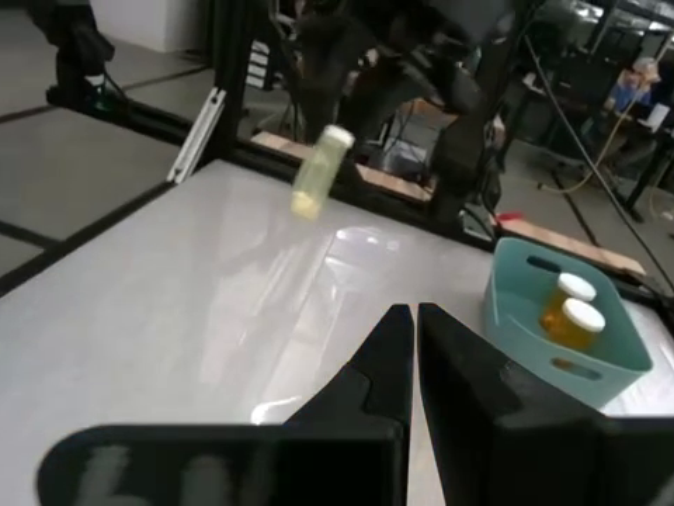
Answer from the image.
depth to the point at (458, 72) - 31.5 centimeters.
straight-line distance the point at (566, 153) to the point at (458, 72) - 407.3 centimeters.
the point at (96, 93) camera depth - 73.7 centimeters.
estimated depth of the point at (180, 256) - 49.0 centimeters.
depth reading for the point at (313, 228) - 61.1 centimeters.
